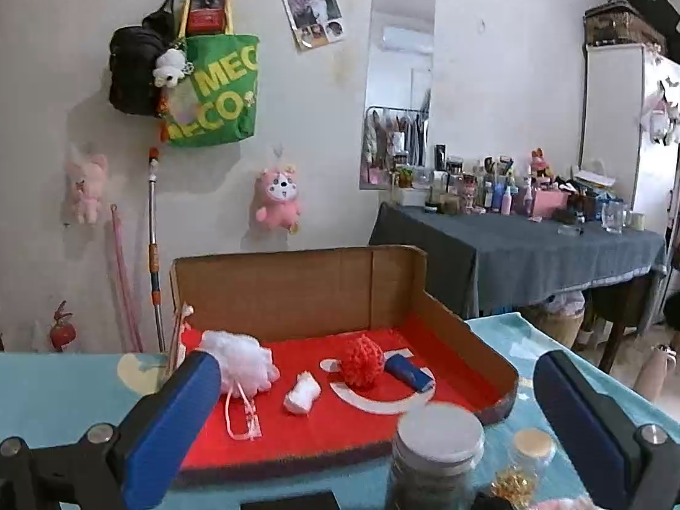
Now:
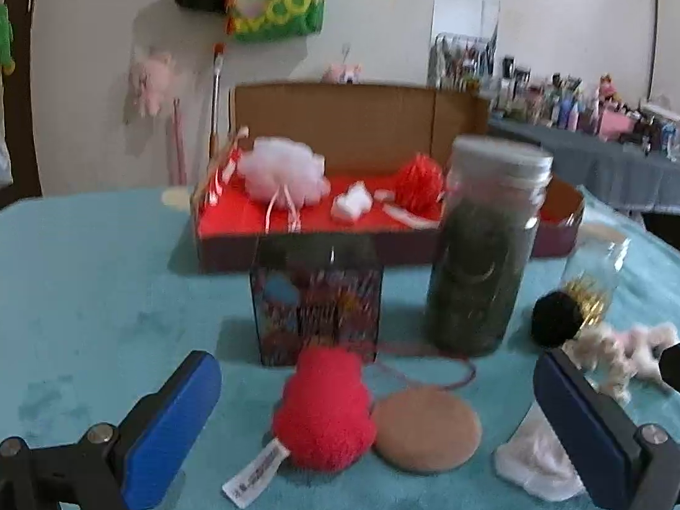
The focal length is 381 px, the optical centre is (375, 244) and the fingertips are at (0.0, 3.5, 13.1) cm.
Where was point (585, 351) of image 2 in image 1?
out of view
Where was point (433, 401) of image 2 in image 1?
out of view
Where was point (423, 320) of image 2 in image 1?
out of view
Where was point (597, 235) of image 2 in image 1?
[527, 443]
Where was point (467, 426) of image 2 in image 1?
out of view
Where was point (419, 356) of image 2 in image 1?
out of view
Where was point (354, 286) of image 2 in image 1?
out of view
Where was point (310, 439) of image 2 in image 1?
out of view
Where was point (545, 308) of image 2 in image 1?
[482, 507]
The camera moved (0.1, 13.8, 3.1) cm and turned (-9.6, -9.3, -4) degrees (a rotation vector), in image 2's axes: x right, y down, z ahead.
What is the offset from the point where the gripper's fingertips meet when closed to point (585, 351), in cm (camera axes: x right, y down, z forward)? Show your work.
Match in image 1: out of view, so can't triangulate
Depth by eye ≈ 20.3 cm
Right of the camera ≈ 12.9 cm
Down from the camera ≈ 6.6 cm
From the fingertips = (right, down, depth) − fingertips = (12.9, 6.6, 20.3) − (0.0, 3.5, 13.1) = (12.9, 3.1, 7.2) cm
Between the fingers? no
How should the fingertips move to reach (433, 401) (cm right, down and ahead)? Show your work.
Match in image 1: out of view, so can't triangulate
Depth by eye ≈ 18.5 cm
Right of the camera ≈ 3.0 cm
Down from the camera ≈ 8.2 cm
From the fingertips = (right, down, depth) − fingertips = (3.0, 8.2, 18.5) − (0.0, 3.5, 13.1) = (3.0, 4.7, 5.4) cm
Between the fingers? no
